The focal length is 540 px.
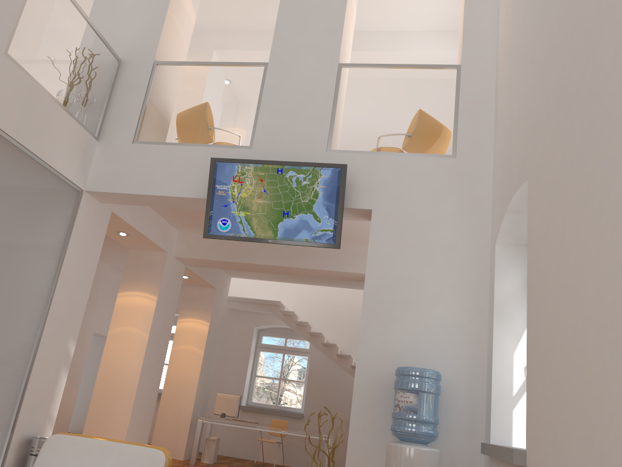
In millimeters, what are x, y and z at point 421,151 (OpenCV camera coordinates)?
(1117, -823, 5427)

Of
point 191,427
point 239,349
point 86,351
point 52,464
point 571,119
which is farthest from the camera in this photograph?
point 239,349

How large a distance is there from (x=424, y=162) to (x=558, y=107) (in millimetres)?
2579

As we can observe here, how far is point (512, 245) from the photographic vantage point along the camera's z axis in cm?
463

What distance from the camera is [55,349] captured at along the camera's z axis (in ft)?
18.4

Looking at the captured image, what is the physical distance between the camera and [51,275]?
18.0 ft

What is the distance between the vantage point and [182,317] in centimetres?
997

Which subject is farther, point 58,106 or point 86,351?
point 86,351

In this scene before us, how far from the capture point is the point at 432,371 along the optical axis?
431 cm

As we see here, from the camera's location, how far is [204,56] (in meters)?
9.10

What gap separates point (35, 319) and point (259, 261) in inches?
129

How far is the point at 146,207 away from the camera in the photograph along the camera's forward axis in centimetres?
725

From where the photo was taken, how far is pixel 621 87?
6.23ft

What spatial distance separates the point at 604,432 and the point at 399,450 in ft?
8.31

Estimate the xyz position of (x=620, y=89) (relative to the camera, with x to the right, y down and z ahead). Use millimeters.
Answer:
(1096, -511, 1907)

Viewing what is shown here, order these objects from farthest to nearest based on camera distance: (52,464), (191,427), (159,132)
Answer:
(191,427) → (159,132) → (52,464)

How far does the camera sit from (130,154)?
5956 millimetres

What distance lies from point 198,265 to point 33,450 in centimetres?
369

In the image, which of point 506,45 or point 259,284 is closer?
point 506,45

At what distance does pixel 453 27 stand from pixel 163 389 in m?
7.79

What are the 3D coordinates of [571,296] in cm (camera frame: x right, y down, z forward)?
(112, 27, 231)

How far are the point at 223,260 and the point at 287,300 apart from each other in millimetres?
3955

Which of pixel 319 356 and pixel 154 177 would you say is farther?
pixel 319 356
